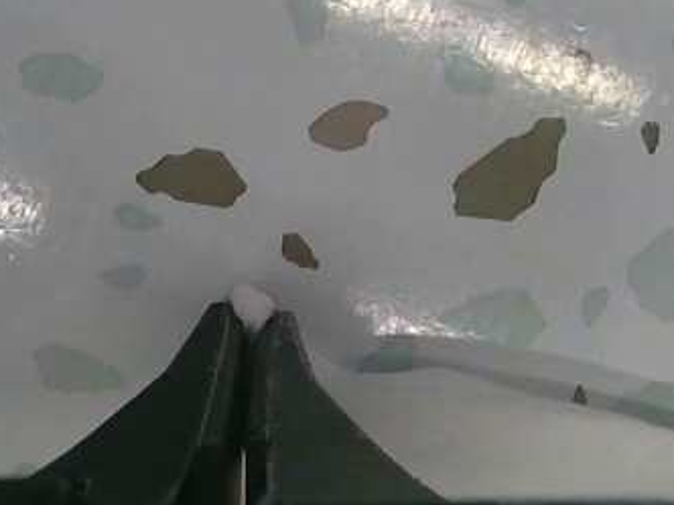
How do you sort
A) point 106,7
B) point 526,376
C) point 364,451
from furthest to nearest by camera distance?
point 526,376 > point 106,7 > point 364,451

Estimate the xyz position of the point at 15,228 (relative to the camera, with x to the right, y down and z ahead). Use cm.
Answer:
(-5.9, -0.4, 14.1)

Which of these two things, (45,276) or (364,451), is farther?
(45,276)

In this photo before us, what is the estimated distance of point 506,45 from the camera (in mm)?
141

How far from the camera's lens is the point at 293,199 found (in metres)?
0.145

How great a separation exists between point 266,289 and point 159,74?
0.146ft

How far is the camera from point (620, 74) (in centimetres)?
14.5

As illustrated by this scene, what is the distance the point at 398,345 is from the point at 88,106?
74mm

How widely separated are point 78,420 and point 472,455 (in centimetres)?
8.0

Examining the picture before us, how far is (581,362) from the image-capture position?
0.537 ft

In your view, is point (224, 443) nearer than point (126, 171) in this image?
Yes

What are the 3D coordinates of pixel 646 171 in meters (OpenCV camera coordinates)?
(0.058, -0.016, 0.152)

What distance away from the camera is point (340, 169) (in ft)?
0.474

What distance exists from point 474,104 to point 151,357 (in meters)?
0.077

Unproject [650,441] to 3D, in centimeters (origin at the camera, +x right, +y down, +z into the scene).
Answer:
(6.6, 3.9, 17.2)

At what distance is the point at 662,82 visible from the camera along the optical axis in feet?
0.480

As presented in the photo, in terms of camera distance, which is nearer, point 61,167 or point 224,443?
point 224,443

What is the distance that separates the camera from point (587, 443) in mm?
171

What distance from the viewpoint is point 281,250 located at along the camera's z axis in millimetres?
148

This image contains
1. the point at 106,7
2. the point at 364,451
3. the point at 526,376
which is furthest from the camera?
the point at 526,376

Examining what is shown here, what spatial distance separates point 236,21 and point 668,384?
0.114 meters

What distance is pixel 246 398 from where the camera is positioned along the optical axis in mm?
106

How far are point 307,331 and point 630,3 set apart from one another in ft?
0.277
